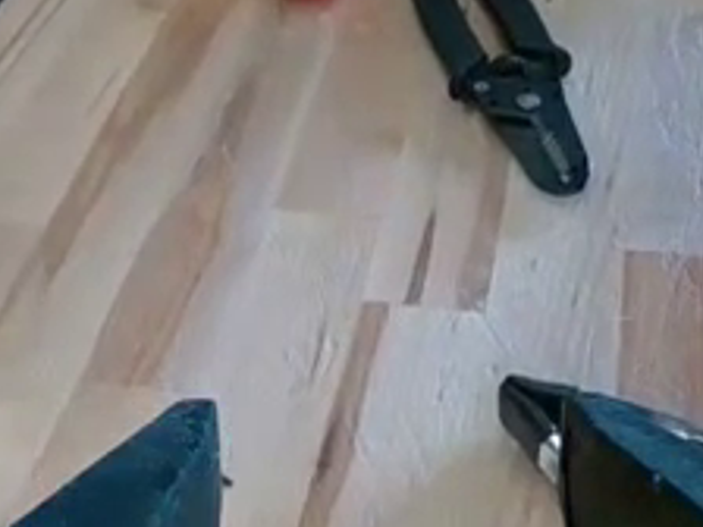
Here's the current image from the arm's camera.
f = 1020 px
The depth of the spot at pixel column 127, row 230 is 39.5 cm.
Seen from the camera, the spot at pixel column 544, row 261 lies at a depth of 36.2 cm.
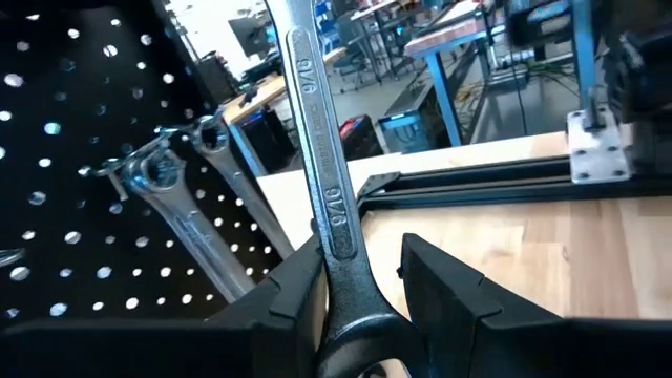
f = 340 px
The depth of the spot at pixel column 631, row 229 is 32.4 cm.
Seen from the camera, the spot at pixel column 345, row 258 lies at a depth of 9.0 cm.
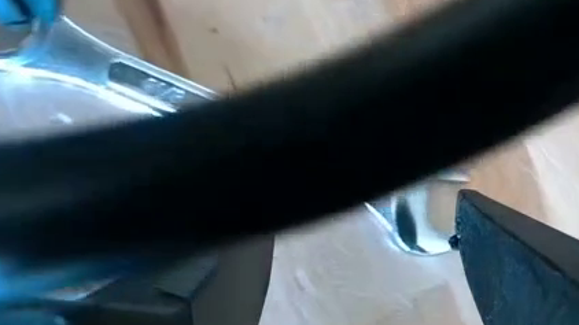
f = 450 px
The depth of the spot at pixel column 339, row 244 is 12.1 cm.
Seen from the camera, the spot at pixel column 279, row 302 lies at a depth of 11.6 cm.
